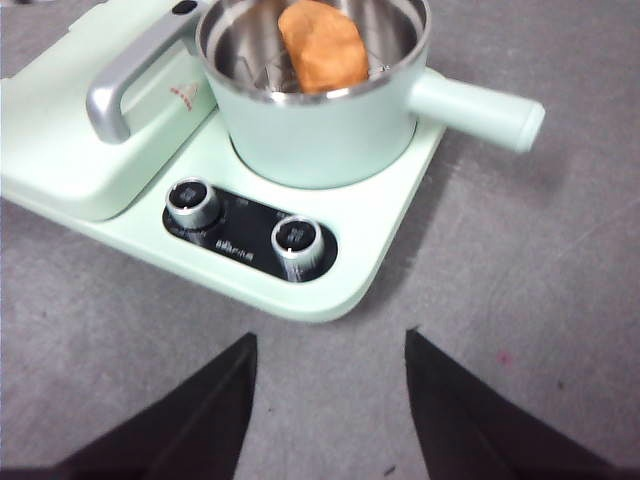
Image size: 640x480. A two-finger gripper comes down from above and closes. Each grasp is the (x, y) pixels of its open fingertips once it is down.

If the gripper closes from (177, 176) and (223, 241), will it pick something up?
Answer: Yes

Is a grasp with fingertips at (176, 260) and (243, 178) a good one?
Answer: No

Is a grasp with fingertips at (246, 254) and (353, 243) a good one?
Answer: Yes

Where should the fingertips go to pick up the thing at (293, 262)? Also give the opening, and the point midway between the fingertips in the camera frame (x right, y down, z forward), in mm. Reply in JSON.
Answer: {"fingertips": [[259, 256], [338, 238]], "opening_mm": 55, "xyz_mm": [-19, 6, 301]}

